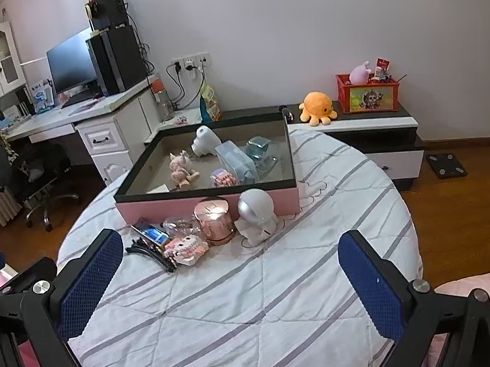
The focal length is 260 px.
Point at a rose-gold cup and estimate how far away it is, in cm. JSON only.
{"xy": [213, 217], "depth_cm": 30.9}
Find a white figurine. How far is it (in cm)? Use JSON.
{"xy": [257, 223], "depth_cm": 30.0}
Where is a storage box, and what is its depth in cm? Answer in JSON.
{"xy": [374, 96], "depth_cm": 115.2}
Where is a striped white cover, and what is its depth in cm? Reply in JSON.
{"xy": [267, 328], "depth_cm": 21.2}
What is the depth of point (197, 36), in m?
1.391
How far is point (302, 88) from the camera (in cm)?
143.1
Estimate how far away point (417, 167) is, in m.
1.110
